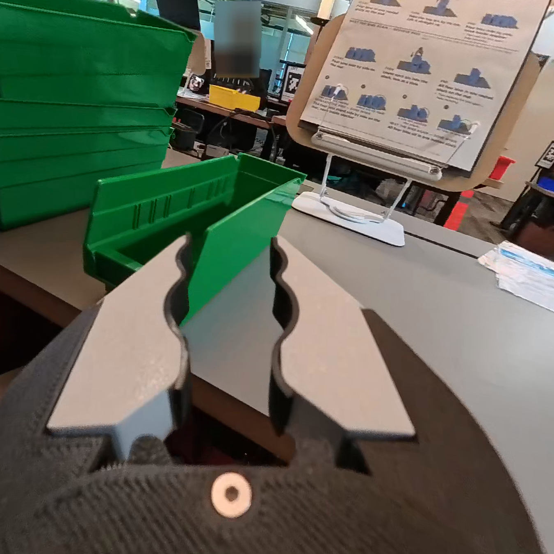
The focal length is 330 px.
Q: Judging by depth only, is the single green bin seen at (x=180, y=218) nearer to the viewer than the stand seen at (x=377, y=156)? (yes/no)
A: yes
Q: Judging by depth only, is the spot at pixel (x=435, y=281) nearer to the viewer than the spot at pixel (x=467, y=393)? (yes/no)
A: no
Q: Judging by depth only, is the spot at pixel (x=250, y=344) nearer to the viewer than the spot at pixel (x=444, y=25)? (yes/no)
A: yes
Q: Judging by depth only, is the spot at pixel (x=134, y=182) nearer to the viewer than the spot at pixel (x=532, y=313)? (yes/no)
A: yes
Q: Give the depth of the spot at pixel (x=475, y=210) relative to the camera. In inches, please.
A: 211.1 inches
